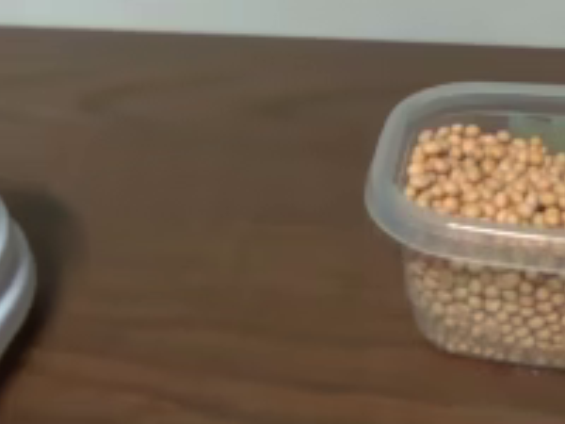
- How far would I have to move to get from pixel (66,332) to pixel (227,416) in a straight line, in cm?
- 8.6 centimeters.
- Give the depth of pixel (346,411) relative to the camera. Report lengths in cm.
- 34.1 centimeters.
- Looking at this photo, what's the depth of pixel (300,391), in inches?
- 13.8 inches.
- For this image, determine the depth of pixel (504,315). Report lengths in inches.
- 13.0 inches.
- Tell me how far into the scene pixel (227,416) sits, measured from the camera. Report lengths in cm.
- 34.4 centimeters.
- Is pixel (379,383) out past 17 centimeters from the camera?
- Yes.
